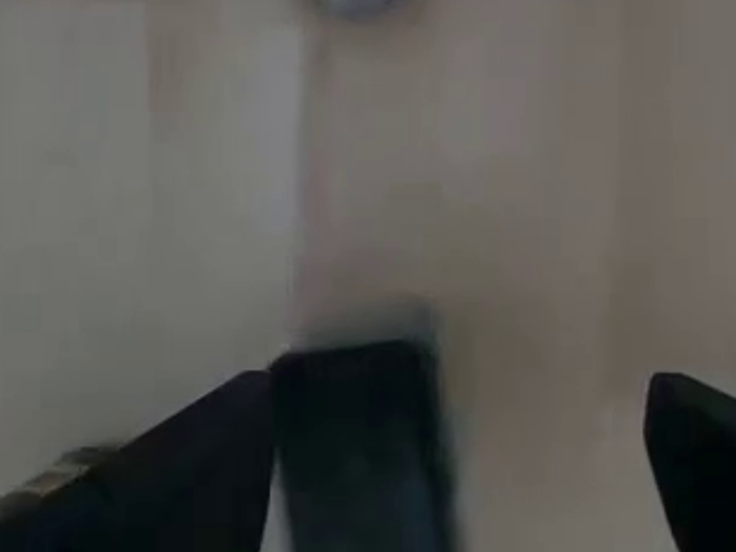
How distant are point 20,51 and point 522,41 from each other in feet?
0.46

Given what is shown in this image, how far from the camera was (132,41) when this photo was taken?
21.6 cm

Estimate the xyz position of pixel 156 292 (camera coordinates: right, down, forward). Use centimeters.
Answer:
(-5.9, 0.5, 22.0)

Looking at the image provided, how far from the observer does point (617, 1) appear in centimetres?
20.1

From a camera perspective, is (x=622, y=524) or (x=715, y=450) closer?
(x=715, y=450)

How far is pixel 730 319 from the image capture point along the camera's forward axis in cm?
20.5

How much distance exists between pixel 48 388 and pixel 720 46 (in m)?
0.21

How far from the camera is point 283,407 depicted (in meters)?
0.14

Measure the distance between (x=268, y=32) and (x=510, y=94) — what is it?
0.07 meters

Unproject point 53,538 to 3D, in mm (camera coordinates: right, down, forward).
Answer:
(-24, 20, 61)

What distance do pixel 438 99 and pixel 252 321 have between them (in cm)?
8.0

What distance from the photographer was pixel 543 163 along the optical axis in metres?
0.21

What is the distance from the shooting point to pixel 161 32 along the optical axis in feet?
0.70

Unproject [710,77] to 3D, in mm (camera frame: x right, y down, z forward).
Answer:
(90, -52, 201)

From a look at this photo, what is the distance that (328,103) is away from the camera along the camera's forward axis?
21.1cm

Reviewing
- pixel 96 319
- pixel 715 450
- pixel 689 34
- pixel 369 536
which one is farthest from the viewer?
pixel 96 319

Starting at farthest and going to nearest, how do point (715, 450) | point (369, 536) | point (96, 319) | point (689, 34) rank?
point (96, 319), point (689, 34), point (369, 536), point (715, 450)

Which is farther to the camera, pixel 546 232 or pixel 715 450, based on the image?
pixel 546 232

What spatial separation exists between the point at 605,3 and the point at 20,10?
0.16 metres

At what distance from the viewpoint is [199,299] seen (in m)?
0.22

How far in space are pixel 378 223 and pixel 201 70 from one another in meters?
0.06

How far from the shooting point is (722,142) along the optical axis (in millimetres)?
201
